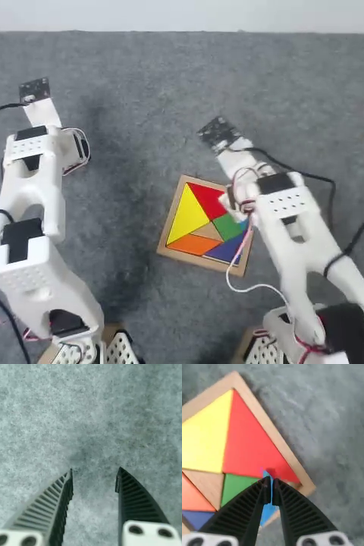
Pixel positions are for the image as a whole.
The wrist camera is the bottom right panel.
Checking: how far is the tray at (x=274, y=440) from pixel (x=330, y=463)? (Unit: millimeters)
62
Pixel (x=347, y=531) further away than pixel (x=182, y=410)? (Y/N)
Y
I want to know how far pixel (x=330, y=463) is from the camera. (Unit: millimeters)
171
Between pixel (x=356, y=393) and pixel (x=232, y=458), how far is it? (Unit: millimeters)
133
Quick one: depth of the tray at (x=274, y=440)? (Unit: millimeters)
154
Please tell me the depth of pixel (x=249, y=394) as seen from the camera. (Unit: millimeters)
146
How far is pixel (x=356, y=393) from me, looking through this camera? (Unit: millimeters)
164
